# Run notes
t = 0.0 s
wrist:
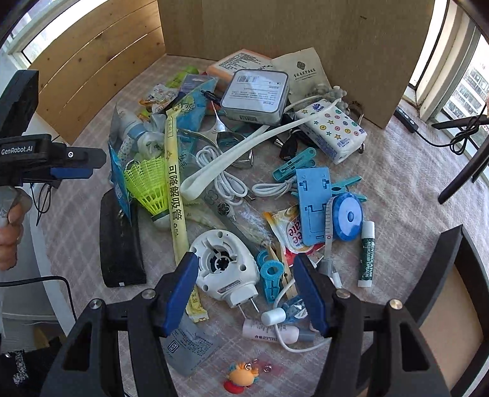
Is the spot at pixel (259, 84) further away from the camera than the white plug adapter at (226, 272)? yes
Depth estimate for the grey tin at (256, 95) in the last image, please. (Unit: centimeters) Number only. 19.5
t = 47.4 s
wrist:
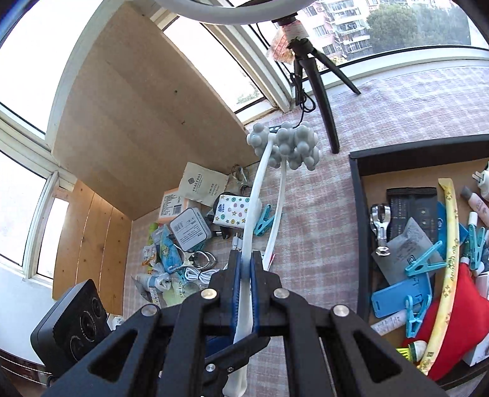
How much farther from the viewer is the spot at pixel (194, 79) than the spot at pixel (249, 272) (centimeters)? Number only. 15.4
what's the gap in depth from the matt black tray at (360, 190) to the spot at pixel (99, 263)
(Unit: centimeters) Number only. 29.5
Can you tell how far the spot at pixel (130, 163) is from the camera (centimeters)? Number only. 41.9
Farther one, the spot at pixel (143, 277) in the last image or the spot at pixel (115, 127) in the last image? spot at pixel (143, 277) in the last image
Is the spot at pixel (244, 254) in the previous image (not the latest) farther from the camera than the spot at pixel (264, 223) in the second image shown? no
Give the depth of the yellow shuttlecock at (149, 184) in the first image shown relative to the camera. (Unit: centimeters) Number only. 19.0
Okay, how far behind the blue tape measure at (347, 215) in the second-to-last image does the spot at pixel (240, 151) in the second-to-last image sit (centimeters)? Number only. 2.7
